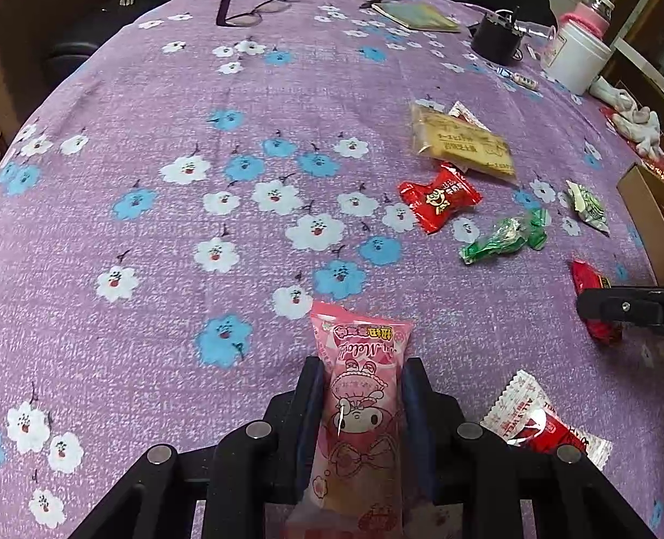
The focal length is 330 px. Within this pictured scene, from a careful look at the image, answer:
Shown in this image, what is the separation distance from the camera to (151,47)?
0.219 metres

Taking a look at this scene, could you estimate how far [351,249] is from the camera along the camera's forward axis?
0.159 m

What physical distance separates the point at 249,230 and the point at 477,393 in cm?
13.0

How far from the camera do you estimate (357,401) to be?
108 millimetres

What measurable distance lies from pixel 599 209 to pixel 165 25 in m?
0.438

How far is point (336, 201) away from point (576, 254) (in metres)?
0.174

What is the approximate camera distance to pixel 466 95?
0.849 ft

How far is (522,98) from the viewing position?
283 millimetres

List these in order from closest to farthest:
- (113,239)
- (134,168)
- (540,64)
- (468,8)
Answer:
(113,239), (134,168), (540,64), (468,8)

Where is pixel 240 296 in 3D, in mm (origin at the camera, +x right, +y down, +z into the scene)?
(-39, 11, 138)

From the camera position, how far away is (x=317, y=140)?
0.193 meters

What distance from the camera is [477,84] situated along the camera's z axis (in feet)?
0.903

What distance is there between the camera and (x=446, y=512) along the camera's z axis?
103mm

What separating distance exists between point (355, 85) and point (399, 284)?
17.0 centimetres

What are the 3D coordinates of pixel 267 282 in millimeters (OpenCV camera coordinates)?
(-28, 6, 143)

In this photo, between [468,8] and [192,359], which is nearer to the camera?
[192,359]

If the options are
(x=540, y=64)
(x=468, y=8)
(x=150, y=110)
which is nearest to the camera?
(x=150, y=110)

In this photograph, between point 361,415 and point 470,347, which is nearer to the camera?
point 361,415

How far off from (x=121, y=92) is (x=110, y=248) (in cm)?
14.4

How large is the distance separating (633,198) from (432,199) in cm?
26.4

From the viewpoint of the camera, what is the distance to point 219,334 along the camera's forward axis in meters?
0.128

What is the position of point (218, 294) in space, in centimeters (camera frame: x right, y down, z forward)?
(-4.9, 1.0, 13.6)

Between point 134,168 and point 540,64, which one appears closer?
point 134,168
